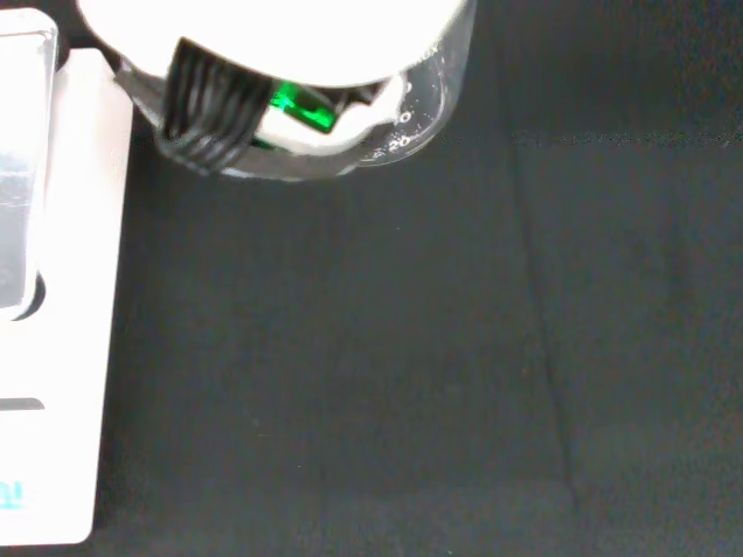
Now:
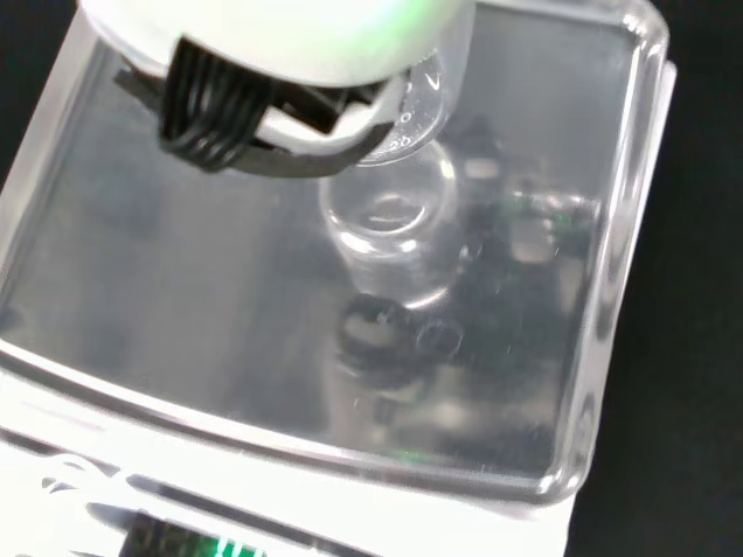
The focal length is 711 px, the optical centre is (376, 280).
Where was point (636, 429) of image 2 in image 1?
[160, 291]
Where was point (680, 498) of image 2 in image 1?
[196, 324]
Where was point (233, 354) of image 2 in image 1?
out of view
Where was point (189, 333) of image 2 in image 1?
out of view
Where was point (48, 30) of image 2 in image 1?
out of view
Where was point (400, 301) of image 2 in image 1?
out of view
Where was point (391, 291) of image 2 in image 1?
out of view
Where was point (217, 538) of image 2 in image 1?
out of view
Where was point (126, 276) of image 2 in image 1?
out of view
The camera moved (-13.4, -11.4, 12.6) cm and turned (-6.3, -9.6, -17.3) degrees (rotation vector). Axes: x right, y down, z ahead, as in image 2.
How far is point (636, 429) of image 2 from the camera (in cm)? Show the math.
In image 1: (160, 291)
Lens distortion: small
With the camera's turn undone = (160, 291) rotated by (6.3, 9.6, 17.3) degrees = (300, 169)
Shift in x = 300 - 636 = -336 px
Pixels from centre = 300 - 376 = -76 px
Depth = (focal length * move right - pixels from centre * move ahead) / shift = (711 * (-13.4) - (-76) * 12.6) / (-336) = (-9527.4 - (-957.6)) / (-336) = -8569.8 / (-336) = 25.5 cm
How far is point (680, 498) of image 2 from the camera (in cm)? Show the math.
In image 1: (196, 324)
Lens distortion: small
With the camera's turn undone = (196, 324) rotated by (6.3, 9.6, 17.3) degrees = (324, 210)
Shift in x = 324 - 680 = -356 px
Pixels from centre = 324 - 376 = -52 px
Depth = (focal length * move right - pixels from centre * move ahead) / shift = (711 * (-13.4) - (-52) * 12.6) / (-356) = (-9527.4 - (-655.2)) / (-356) = -8872.2 / (-356) = 24.9 cm
